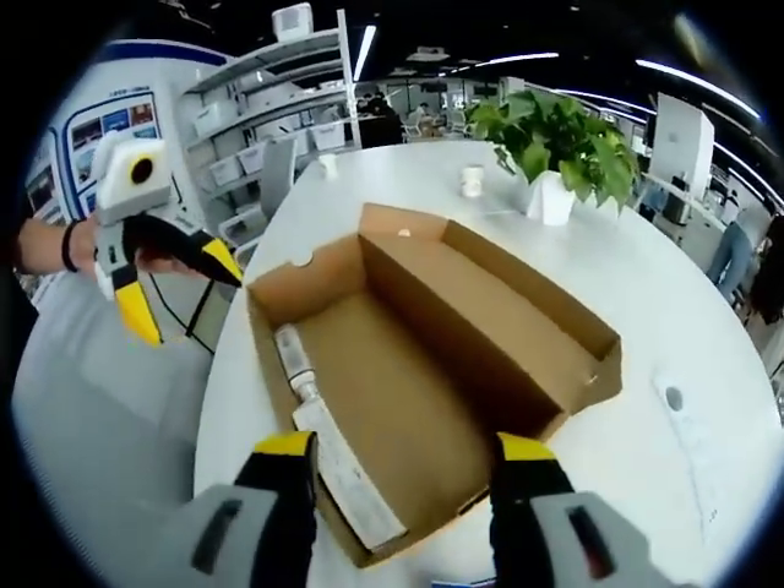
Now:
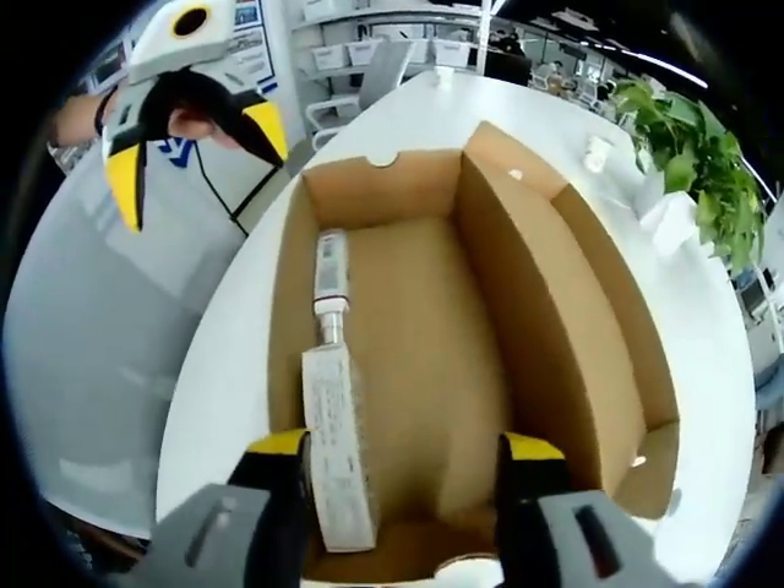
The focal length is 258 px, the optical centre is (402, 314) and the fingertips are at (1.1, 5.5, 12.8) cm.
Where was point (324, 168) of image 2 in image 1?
[263, 279]
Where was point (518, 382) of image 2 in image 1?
[471, 383]
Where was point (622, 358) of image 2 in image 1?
[544, 327]
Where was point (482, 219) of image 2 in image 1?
[390, 280]
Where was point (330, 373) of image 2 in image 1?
[316, 418]
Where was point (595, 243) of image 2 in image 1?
[487, 255]
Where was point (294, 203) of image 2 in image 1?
[251, 312]
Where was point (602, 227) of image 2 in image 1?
[487, 241]
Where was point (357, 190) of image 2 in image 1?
[292, 289]
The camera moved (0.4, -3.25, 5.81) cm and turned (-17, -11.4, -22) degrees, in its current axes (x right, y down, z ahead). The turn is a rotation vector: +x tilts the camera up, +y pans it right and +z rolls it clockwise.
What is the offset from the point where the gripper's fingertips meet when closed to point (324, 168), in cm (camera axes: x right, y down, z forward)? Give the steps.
Match in image 1: (263, 279)
Lens distortion: too large to triangulate
Depth ≈ 19.5 cm
Right of the camera ≈ -7.0 cm
Down from the camera ≈ -13.0 cm
From the fingertips = (right, down, depth) − fingertips = (-7.0, -13.0, 19.5) − (1.1, 5.5, 12.8) = (-8.1, -18.5, 6.7) cm
Between the fingers? no
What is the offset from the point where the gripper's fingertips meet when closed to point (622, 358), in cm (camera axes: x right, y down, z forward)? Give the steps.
Match in image 1: (544, 327)
Lens distortion: too large to triangulate
Depth ≈ 16.7 cm
Right of the camera ≈ 19.9 cm
Down from the camera ≈ 3.9 cm
From the fingertips = (right, down, depth) − fingertips = (19.9, 3.9, 16.7) − (1.1, 5.5, 12.8) = (18.8, -1.6, 3.9) cm
Between the fingers? no
